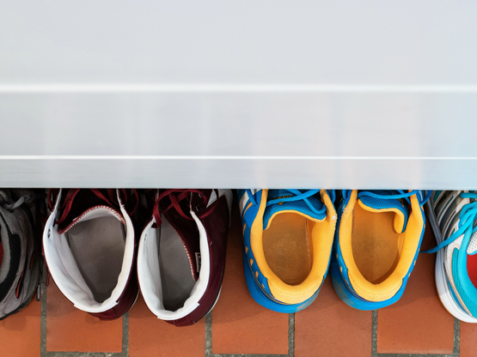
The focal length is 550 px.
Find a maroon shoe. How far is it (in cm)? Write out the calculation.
Location: (184, 253)
Opposite edges: (170, 322), (198, 190)
Apparent span = √((198 − 170)² + (322 − 190)²) = 135 px
True span ≈ 15.0 cm
Depth = focal length × true span ÷ apparent span = 550 × 15.0 ÷ 135 = 61.1 cm
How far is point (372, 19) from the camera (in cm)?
21.2
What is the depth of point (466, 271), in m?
0.64
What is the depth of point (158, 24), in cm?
21.5
